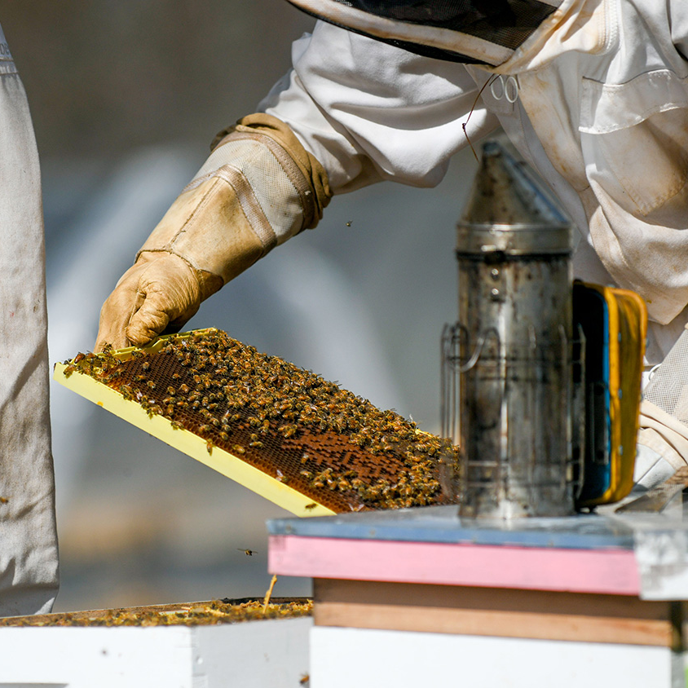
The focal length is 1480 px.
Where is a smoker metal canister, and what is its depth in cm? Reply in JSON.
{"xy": [513, 344], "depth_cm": 105.3}
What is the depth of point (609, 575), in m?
0.99
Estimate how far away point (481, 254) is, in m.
1.06
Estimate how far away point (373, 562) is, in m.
1.04
